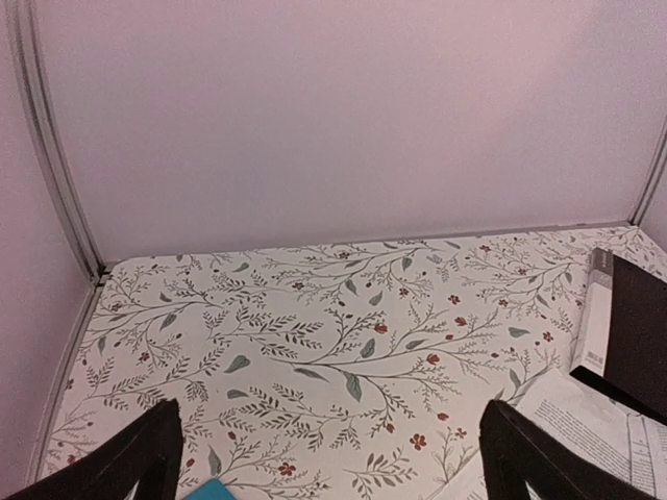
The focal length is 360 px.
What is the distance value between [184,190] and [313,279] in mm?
226

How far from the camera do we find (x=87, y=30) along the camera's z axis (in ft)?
1.034

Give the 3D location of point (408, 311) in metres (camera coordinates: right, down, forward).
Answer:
(0.100, 0.086, 0.443)

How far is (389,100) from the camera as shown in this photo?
44.9 centimetres

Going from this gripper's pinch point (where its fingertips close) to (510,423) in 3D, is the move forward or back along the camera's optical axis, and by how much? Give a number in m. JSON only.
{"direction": "back", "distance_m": 0.017}

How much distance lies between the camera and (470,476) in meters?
0.268

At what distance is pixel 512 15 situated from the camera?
385 millimetres

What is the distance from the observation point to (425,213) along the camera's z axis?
57.3 cm

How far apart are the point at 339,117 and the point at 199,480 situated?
0.452 metres

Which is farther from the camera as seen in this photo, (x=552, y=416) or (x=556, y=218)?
(x=556, y=218)

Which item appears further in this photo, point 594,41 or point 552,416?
point 594,41

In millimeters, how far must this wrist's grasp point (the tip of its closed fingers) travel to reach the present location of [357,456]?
247

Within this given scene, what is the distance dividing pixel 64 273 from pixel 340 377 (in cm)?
43.2

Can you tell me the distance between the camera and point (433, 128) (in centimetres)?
48.2

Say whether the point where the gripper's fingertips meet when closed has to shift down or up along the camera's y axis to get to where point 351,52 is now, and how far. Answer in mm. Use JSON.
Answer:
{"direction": "up", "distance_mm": 294}

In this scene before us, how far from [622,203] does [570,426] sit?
2.075 feet

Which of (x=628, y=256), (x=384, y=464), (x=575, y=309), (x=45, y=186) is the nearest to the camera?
(x=384, y=464)

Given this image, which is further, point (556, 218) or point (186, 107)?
point (556, 218)

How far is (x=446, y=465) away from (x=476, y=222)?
437mm

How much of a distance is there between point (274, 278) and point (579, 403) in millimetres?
430

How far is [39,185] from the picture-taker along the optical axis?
378 mm

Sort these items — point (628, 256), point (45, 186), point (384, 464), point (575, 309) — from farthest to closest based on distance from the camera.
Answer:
1. point (628, 256)
2. point (575, 309)
3. point (45, 186)
4. point (384, 464)

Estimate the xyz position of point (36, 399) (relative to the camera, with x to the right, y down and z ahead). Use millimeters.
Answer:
(-365, 192, 309)

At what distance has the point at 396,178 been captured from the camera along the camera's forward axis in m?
0.526

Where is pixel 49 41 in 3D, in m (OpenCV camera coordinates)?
(-0.362, -0.263, 0.306)

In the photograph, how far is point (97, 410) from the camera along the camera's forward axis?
0.304m

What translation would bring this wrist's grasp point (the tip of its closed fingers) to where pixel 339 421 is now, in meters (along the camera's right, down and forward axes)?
(0.008, 0.122, 0.228)
